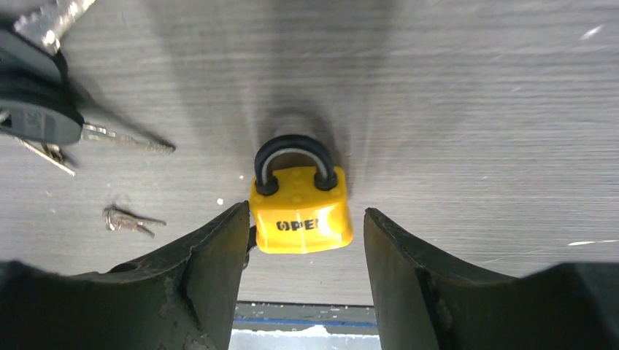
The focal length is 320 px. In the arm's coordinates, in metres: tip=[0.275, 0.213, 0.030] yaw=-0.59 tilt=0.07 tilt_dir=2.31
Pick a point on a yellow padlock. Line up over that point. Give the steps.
Yellow padlock: at (299, 195)
Where the gripper would land: (304, 211)
Gap right in the image ≈ -0.002 m
Gap up in the image ≈ 0.012 m
Image right, in the arm's axes = (cos(yaw), sin(yaw)) = (cos(-0.59), sin(-0.59)) = (0.831, -0.556)
Image up, in the arm's axes = (-sin(yaw), cos(yaw)) = (0.556, 0.831)
Move = gap right × image right + gap up × image up = -0.002 × (0.831, -0.556) + 0.012 × (0.556, 0.831) = (0.005, 0.011) m
New position = tip + move = (0.275, 0.213) + (0.005, 0.011) = (0.280, 0.224) m
Distance to move = √(0.005² + 0.011²) = 0.012 m
Lined up to begin with (within 0.02 m)? 0.012 < 0.02, so yes
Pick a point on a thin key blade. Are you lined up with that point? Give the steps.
Thin key blade: at (41, 25)
Where the gripper would land: (304, 211)
Gap right in the image ≈ -0.086 m
Gap up in the image ≈ 0.078 m
Image right, in the arm's axes = (cos(yaw), sin(yaw)) = (cos(-0.59), sin(-0.59)) = (0.831, -0.556)
Image up, in the arm's axes = (-sin(yaw), cos(yaw)) = (0.556, 0.831)
Move = gap right × image right + gap up × image up = -0.086 × (0.831, -0.556) + 0.078 × (0.556, 0.831) = (-0.028, 0.113) m
New position = tip + move = (0.275, 0.213) + (-0.028, 0.113) = (0.247, 0.326) m
Distance to move = √((-0.028)² + 0.113²) = 0.116 m
Lined up (within 0.02 m)? 0.116 ≥ 0.02, so no
